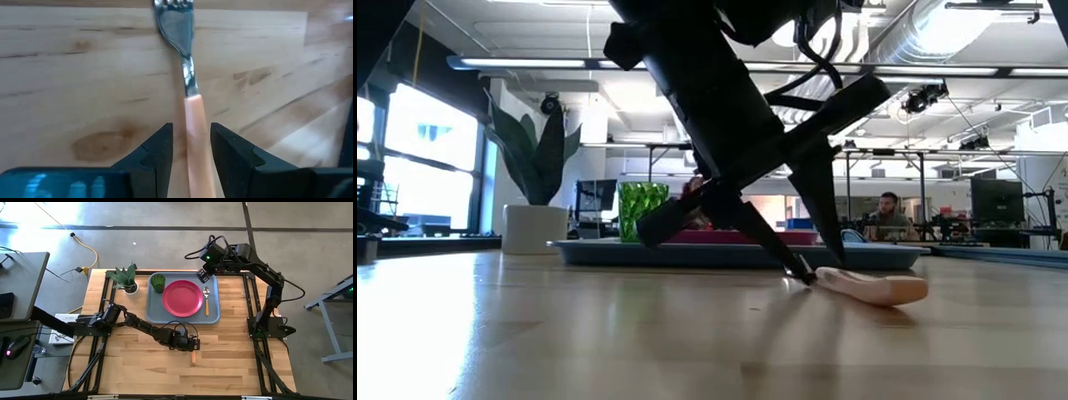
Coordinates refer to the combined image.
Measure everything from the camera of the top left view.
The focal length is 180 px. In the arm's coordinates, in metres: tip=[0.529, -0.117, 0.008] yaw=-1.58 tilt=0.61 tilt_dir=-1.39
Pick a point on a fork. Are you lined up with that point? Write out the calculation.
Fork: pixel (190, 119)
Where the gripper would land if lowered straight down: (188, 128)
Error right in the picture ≈ 0.002 m
Error up in the picture ≈ 0.006 m
Picture right, in the arm's axes = (cos(yaw), sin(yaw)) = (cos(-1.58), sin(-1.58)) = (-0.009, -1.000)
Picture up, in the arm's axes = (-sin(yaw), cos(yaw)) = (1.000, -0.009)
Move = error right · picture right + error up · picture up = 0.002 · (-0.009, -1.000) + 0.006 · (1.000, -0.009) = (0.006, -0.002) m
New position = tip + move = (0.529, -0.117) + (0.006, -0.002) = (0.535, -0.119) m
Distance to move = √(0.006² + (-0.002)²) = 0.006 m
Lined up (within 0.02 m)? 0.006 < 0.02, so yes
